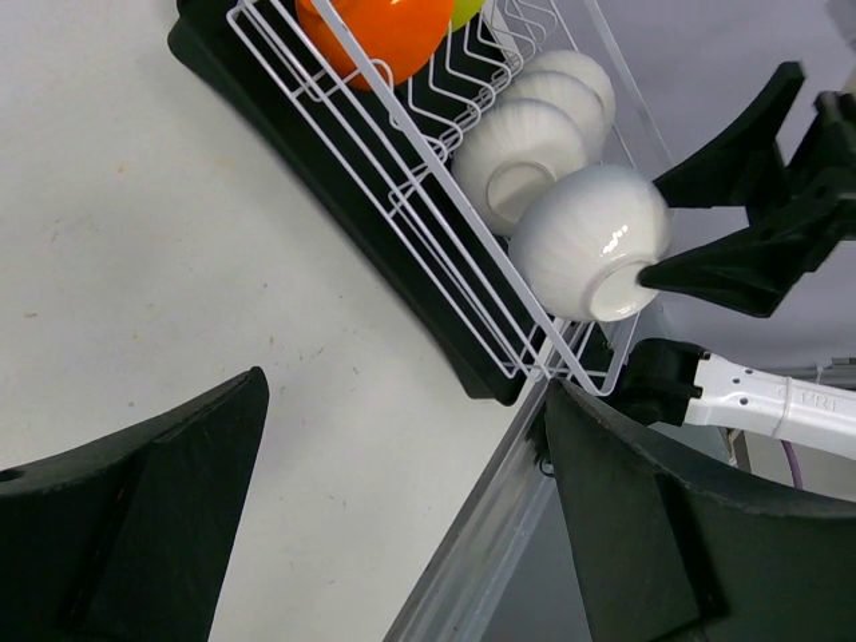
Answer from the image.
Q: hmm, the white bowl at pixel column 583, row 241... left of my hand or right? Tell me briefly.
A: Going by the photo, right.
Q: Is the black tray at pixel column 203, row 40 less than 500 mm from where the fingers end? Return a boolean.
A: true
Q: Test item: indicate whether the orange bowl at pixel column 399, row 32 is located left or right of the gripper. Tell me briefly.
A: Left, that's it.
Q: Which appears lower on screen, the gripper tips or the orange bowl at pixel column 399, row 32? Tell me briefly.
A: In the photo, the gripper tips appear lower than the orange bowl at pixel column 399, row 32.
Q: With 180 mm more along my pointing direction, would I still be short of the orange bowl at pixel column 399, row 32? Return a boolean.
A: true
